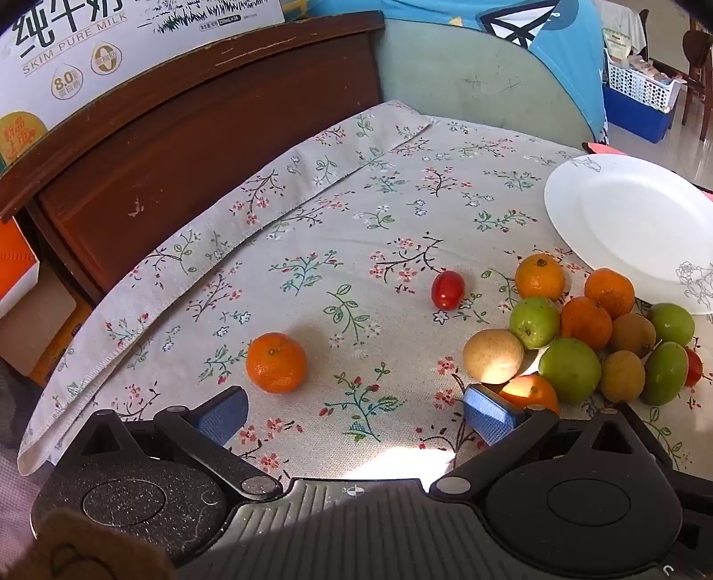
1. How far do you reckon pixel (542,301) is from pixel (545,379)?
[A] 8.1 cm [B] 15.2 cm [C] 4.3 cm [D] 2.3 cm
[C] 4.3 cm
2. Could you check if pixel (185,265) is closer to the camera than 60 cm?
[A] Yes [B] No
[A] Yes
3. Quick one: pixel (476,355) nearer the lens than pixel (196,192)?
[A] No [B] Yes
[B] Yes
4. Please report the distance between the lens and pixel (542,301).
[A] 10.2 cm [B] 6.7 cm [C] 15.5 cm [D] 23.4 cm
[C] 15.5 cm
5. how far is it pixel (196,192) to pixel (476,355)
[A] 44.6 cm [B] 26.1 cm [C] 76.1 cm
[B] 26.1 cm
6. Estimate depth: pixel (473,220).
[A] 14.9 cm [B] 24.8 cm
[B] 24.8 cm
